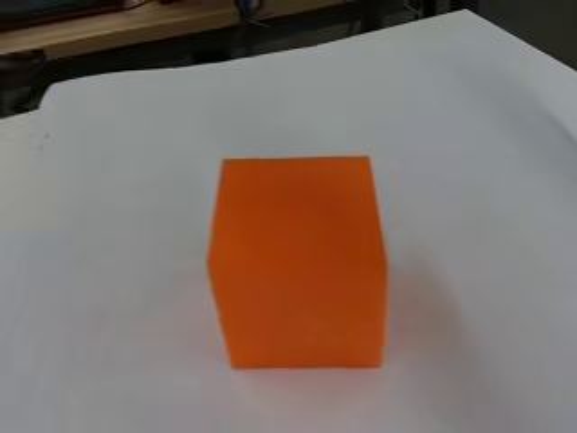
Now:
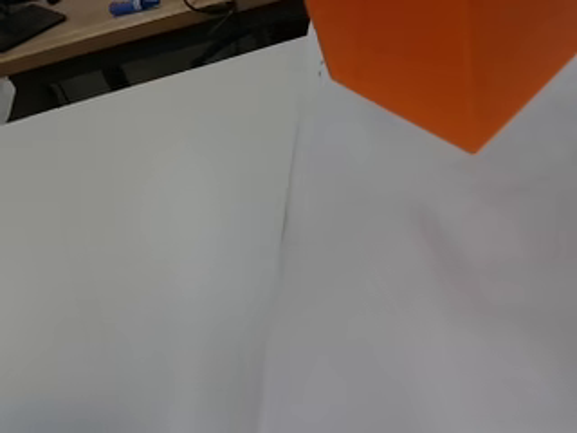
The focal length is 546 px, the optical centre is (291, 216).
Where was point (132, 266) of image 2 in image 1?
out of view
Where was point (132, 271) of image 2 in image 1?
out of view
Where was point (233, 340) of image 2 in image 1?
out of view
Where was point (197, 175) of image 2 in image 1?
out of view
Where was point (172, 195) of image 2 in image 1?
out of view
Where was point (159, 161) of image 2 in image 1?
out of view
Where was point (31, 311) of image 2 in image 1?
out of view
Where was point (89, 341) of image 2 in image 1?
out of view
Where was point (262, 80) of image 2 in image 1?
[40, 145]
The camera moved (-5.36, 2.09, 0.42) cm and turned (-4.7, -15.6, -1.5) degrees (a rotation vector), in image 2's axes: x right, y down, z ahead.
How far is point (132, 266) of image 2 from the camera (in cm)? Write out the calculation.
In image 1: out of view, so can't triangulate
Depth ≈ 38.4 cm
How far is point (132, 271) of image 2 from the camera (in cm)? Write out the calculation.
In image 1: out of view, so can't triangulate
Depth ≈ 38.1 cm
